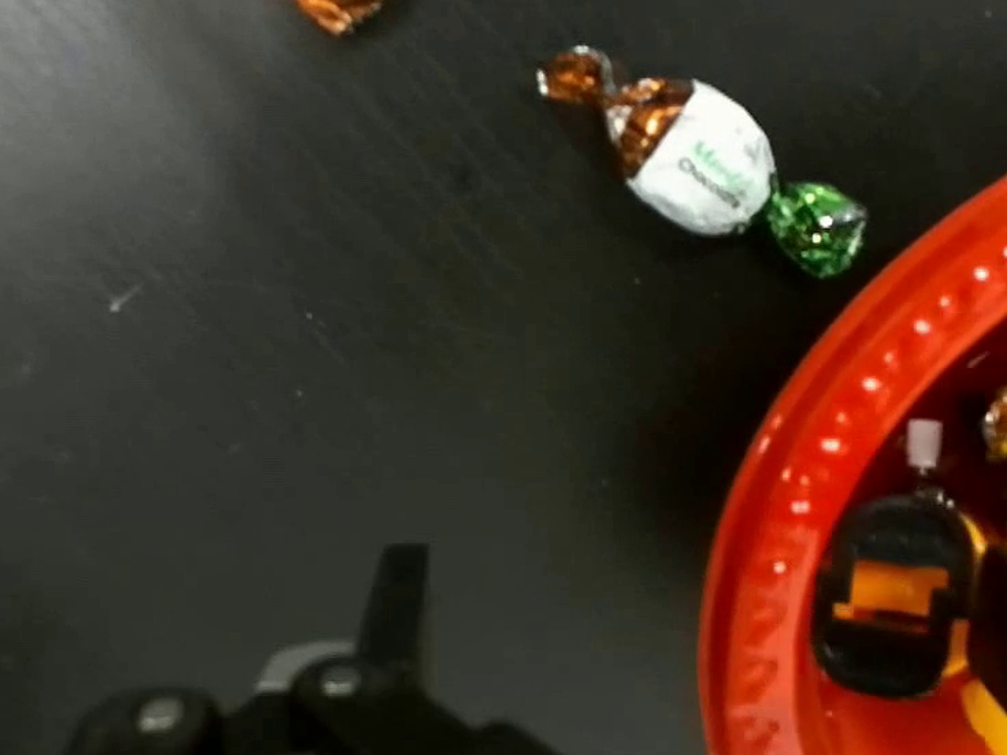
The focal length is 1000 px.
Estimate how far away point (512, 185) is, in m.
0.18
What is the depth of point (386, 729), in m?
0.10
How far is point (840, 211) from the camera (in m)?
0.18
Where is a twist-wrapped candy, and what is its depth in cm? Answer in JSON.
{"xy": [688, 140], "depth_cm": 16.7}
